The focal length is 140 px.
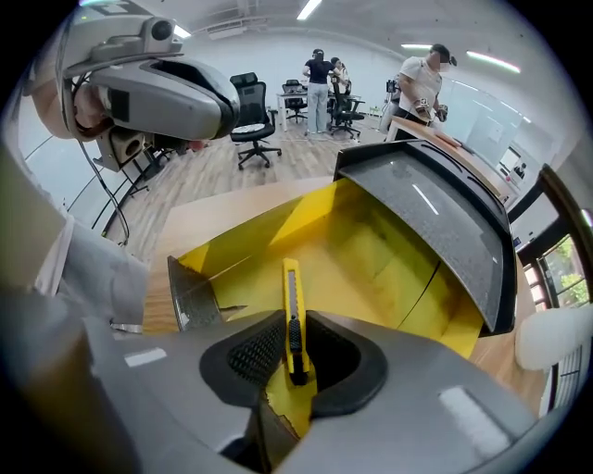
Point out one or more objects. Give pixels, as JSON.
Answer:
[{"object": "utility knife", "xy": [292, 306]}, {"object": "yellow box", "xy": [380, 245]}, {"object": "black lid", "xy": [435, 218]}]

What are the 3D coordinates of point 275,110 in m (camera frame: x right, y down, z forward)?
(-0.249, -1.666, 1.415)

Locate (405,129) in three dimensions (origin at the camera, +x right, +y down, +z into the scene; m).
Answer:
(0.873, -0.881, 0.763)

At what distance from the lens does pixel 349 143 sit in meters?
2.188

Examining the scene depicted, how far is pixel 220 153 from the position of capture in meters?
2.091

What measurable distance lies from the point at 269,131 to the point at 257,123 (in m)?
0.441

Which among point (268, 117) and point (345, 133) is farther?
point (345, 133)

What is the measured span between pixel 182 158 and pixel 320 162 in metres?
2.766

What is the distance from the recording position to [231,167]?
176.8cm

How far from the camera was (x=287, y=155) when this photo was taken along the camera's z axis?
1862 mm

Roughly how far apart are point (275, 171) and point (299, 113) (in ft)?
10.453

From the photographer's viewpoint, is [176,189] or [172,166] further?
[172,166]

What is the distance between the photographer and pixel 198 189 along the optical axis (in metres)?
1.531

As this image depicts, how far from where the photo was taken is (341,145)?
209.9 cm

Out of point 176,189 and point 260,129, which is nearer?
point 260,129

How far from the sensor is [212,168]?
1788mm

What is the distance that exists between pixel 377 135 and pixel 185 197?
4029 millimetres

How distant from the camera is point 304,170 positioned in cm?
163.0
